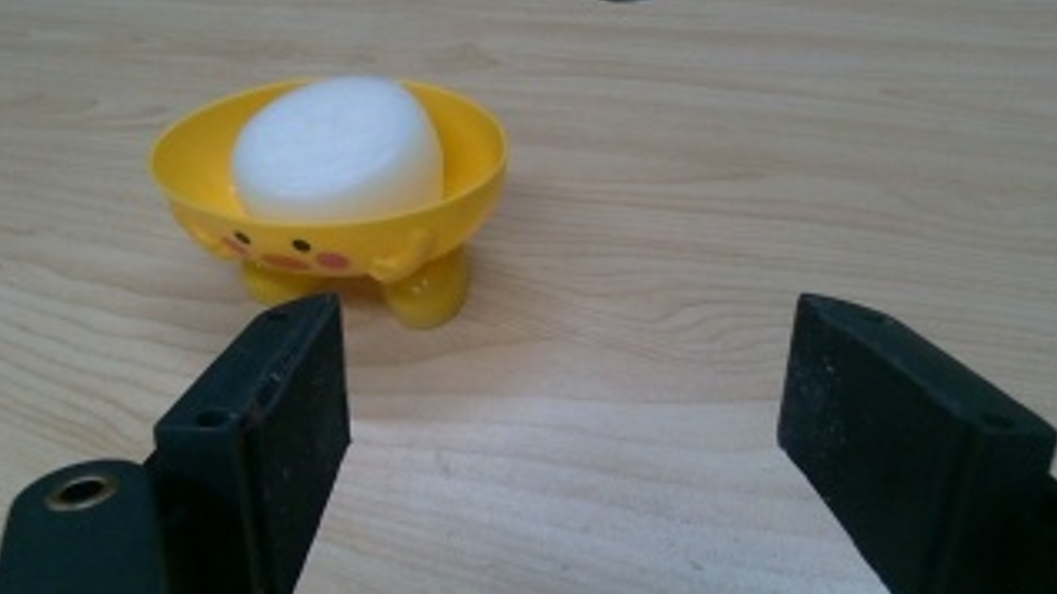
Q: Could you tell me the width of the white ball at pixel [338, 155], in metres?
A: 0.063
